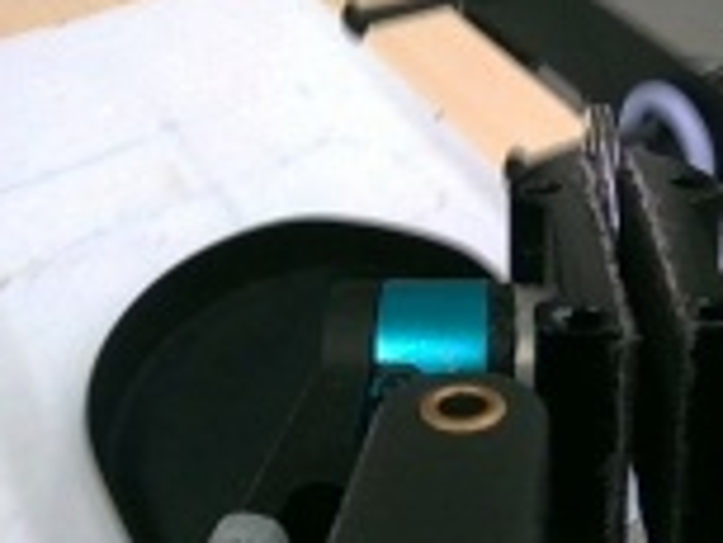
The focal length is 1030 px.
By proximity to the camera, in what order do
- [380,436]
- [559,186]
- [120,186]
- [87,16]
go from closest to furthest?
[380,436]
[559,186]
[120,186]
[87,16]

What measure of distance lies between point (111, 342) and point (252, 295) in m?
0.066

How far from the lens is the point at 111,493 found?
341mm

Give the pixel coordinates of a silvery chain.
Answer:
(611,144)

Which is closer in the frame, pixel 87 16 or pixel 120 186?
pixel 120 186

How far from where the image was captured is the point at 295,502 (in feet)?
0.247

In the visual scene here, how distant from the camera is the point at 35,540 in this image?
0.360 metres

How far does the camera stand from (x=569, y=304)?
0.084 metres

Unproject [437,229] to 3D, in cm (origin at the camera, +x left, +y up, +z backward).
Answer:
(-3.3, 1.8, -43.8)

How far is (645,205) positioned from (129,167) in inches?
16.76

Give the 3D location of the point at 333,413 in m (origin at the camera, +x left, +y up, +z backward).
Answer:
(0.002, -0.011, -0.083)

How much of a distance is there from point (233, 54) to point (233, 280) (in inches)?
7.28

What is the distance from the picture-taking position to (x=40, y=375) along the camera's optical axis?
1.345 feet

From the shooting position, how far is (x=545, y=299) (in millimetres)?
85

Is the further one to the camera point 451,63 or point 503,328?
point 451,63

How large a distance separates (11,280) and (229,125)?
0.417 ft

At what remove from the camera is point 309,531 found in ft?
0.250

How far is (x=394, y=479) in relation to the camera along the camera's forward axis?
6.4cm
